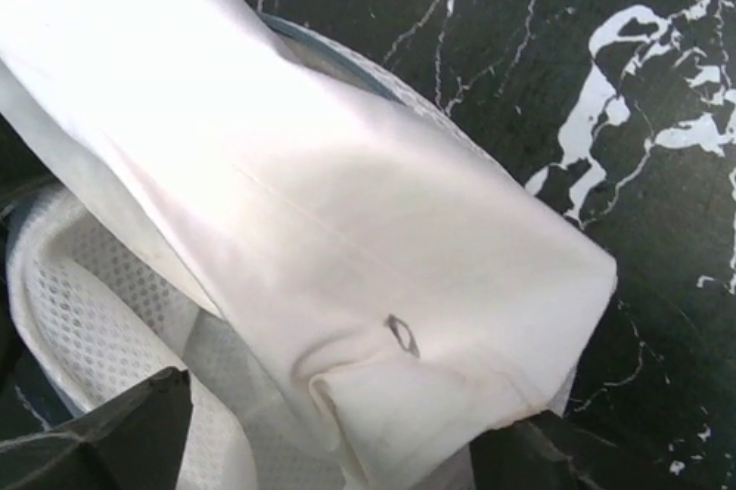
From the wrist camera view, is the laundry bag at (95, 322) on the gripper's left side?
yes
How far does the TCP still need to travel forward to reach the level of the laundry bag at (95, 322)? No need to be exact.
roughly 0.04 meters
